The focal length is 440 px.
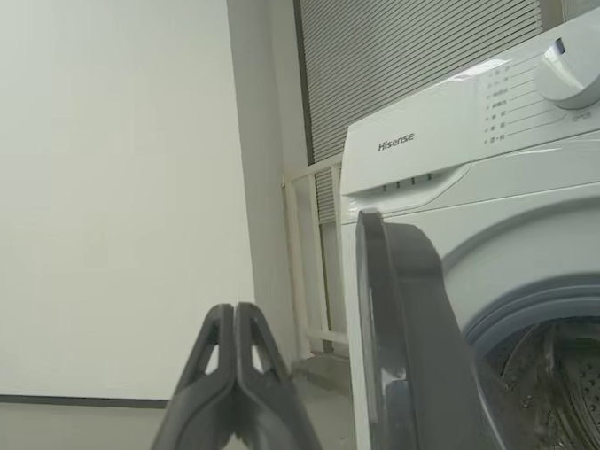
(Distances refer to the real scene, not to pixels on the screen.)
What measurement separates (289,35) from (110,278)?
1261 millimetres

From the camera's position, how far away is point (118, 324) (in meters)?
1.666

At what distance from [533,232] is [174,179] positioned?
1.430 m

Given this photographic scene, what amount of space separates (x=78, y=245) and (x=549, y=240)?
173.6 centimetres

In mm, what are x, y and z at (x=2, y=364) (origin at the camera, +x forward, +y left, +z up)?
(1744, 1346, -638)

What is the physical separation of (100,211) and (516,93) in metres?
1.644

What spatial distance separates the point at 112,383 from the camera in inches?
65.34

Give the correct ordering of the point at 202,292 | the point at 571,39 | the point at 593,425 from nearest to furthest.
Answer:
the point at 571,39 → the point at 593,425 → the point at 202,292

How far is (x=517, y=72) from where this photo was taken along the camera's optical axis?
0.400 metres

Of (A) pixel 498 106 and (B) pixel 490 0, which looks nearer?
(A) pixel 498 106

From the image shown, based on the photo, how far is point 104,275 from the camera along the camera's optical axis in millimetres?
1680

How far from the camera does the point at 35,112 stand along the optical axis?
1.726 metres

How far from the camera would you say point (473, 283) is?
445 millimetres

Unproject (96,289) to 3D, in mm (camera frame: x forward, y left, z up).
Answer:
(1687, 843, -270)

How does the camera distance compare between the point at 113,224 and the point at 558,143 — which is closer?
the point at 558,143

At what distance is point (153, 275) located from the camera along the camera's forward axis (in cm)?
164.3

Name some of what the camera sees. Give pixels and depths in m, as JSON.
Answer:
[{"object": "white washing machine", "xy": [586, 170], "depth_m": 0.353}]

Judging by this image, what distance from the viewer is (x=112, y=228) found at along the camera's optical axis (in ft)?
5.571
